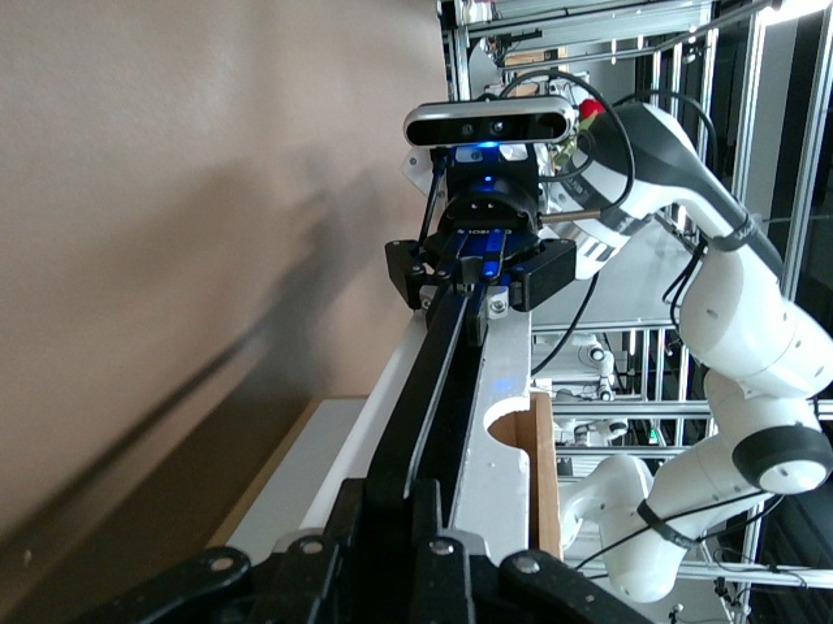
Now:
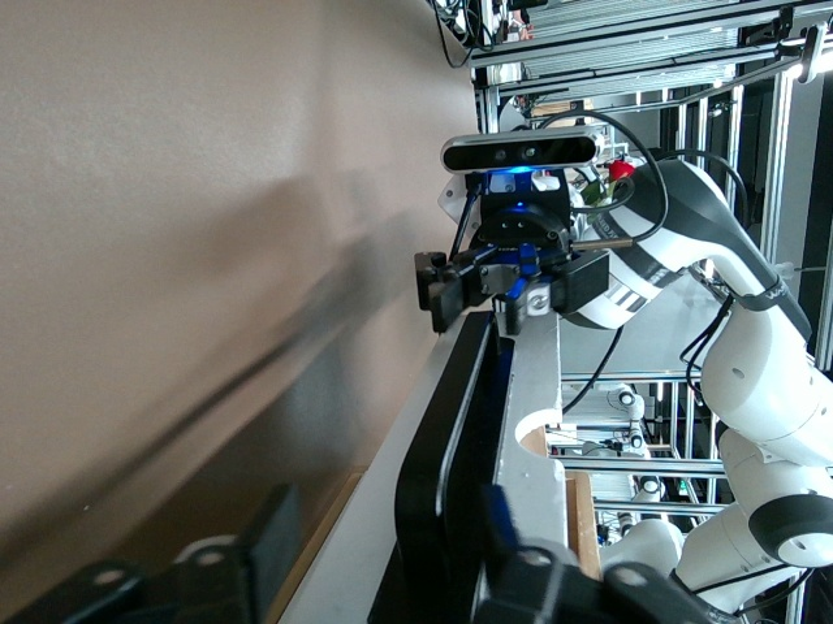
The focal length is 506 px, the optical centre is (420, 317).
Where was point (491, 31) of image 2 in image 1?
out of view
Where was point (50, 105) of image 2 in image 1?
out of view
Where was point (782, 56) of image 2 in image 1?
out of view
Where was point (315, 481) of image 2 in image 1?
[275, 416]
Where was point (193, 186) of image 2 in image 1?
[107, 79]
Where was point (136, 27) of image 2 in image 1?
out of view
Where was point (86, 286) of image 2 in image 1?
out of view
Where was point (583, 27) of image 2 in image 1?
out of view
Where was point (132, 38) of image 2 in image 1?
out of view
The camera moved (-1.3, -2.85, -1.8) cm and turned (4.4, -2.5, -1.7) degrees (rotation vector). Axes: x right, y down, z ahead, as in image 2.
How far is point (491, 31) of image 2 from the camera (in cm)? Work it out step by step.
Same point in image 1: out of view, so can't triangulate
Depth by eye ≈ 125.5 cm
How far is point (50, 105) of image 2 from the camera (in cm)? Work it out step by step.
Same point in image 1: out of view, so can't triangulate
Depth by eye ≈ 19.8 cm
